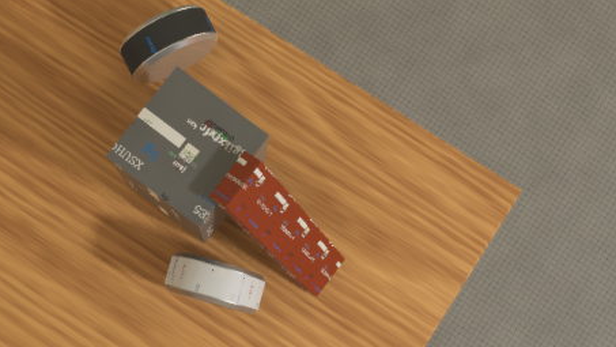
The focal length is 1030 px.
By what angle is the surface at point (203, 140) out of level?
0 deg
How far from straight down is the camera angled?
9 deg
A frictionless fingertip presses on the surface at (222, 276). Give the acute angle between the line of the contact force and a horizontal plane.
82 deg
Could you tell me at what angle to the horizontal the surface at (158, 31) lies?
8 deg
